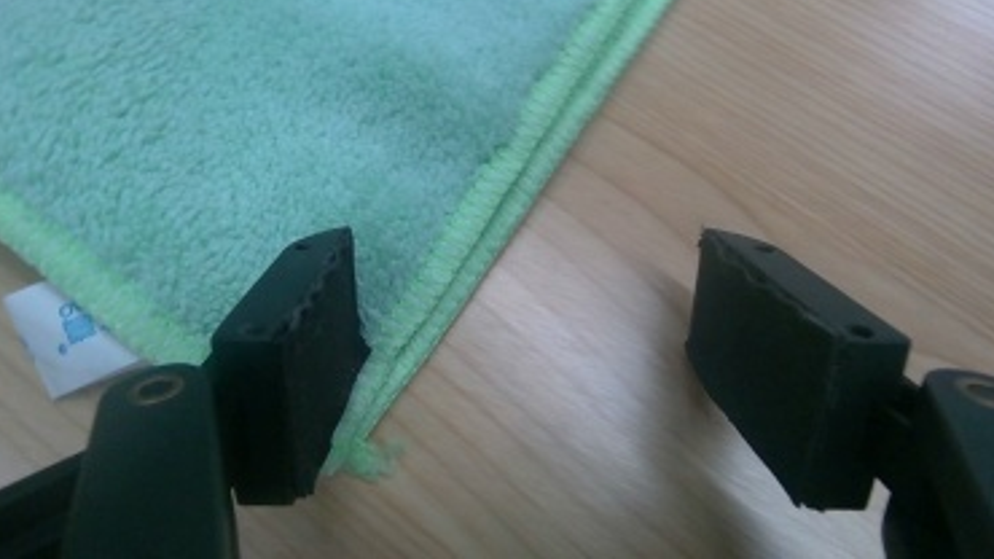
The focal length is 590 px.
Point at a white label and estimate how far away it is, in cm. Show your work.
Location: (79, 353)
Endpoints: (48, 284), (97, 379)
Span in pixels = √((97 − 48)² + (379 − 284)²) = 107 px
Physical span ≈ 1.9 cm
Distance = focal length × physical span / span in pixels = 590 × 1.9 / 107 = 10.5 cm
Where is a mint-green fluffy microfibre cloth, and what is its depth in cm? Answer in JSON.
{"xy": [227, 81], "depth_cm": 11.5}
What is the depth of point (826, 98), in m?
0.130
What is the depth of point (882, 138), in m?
0.125
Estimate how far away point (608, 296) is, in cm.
11.2
